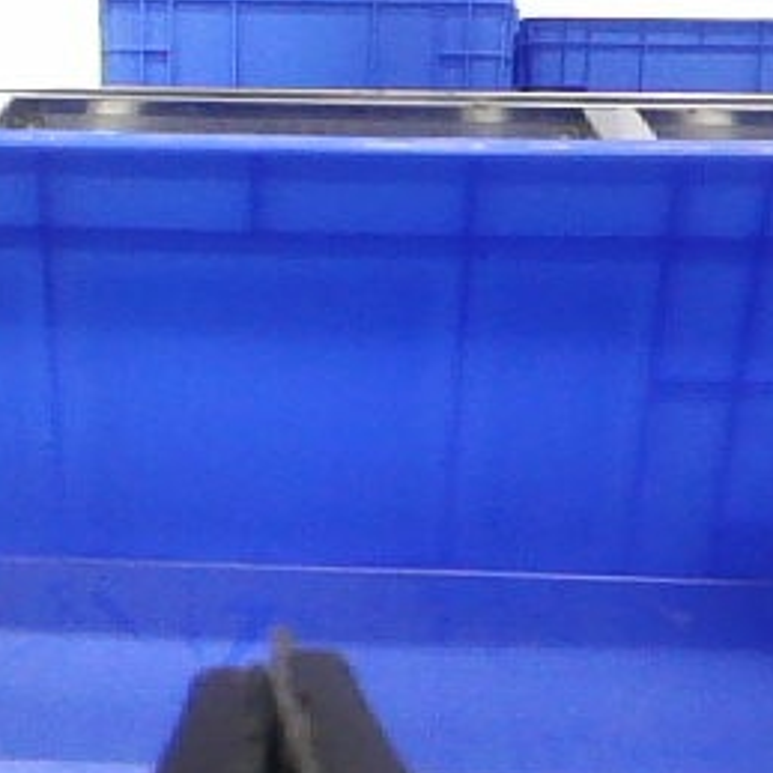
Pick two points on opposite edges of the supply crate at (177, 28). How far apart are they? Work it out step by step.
True size ~ 42.0 cm
Edge pixels: (102, 26), (514, 31)
Size in pixels = sqrt((514 - 102)**2 + (31 - 26)**2) = 412 px
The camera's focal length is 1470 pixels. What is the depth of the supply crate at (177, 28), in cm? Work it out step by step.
Distance = focal length * true size / size in pixels = 1470 * 42.0 / 412 = 149.9 cm
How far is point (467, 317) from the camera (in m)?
0.488
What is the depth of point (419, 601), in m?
0.512
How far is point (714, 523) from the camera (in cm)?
51.4
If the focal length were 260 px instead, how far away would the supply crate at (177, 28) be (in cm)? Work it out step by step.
Distance = focal length * true size / size in pixels = 260 * 42.0 / 412 = 26.5 cm
